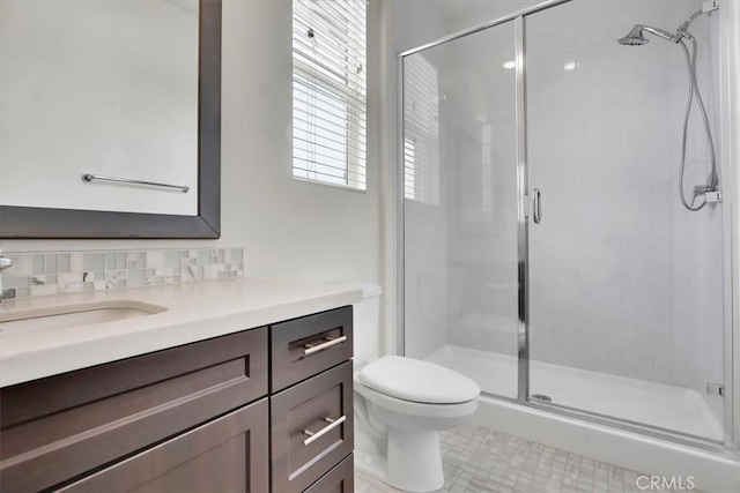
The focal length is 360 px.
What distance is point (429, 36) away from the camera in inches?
99.0

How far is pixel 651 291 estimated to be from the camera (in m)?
2.15

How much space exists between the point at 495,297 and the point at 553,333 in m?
0.47

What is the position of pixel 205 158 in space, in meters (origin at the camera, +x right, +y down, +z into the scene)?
(-0.55, -0.29, 1.19)

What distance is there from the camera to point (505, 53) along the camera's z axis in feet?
7.31

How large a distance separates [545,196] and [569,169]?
0.24 m

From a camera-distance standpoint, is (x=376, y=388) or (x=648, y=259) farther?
(x=648, y=259)

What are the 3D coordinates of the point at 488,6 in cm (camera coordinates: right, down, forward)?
(84, -170, 255)

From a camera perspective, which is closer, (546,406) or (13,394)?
(13,394)

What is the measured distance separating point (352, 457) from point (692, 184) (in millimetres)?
2203

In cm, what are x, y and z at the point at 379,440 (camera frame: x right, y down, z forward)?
(5, 94, 174)

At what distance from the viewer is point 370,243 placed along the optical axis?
2.09m

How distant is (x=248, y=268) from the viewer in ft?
4.40

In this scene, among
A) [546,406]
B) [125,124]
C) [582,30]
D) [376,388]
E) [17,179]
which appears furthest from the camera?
[582,30]

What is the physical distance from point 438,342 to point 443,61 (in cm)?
193

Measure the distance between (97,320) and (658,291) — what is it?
8.75ft

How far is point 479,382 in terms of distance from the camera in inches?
87.3

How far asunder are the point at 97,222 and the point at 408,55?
1992 millimetres

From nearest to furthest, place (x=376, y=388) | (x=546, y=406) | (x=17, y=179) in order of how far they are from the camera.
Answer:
(x=17, y=179) < (x=376, y=388) < (x=546, y=406)

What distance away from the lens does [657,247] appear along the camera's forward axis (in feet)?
6.93

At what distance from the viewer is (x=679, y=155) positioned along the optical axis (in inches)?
79.1

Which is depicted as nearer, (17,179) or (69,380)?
(69,380)

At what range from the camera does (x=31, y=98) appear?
85 centimetres
